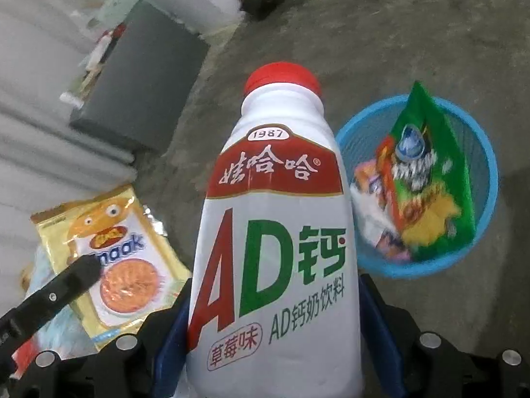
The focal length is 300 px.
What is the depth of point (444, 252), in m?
0.314
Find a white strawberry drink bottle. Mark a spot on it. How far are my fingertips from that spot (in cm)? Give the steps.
Where the fingertips would meet: at (278, 292), depth ≈ 12.9 cm
White strawberry drink bottle: at (275, 376), depth ≈ 6.9 cm
Ahead = object depth - fingertip depth = 6.9 - 12.9 = -6.0 cm
Right of the fingertips ≈ -0.1 cm
Down from the fingertips ≈ 0.7 cm
Distance = √(ahead² + right² + down²) = √((-6.0)² + (-0.1)² + 0.7²) = 6.0 cm
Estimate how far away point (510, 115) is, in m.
0.455
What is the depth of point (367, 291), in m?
0.098
